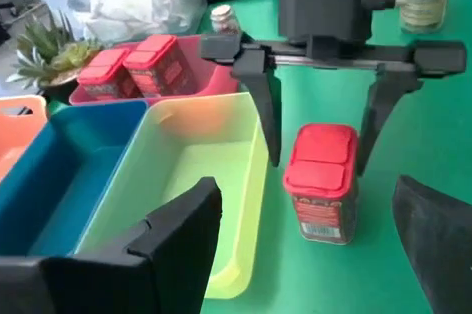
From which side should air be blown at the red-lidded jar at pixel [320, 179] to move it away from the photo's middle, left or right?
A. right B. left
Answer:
B
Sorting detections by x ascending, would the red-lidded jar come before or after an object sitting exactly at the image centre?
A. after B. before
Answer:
A
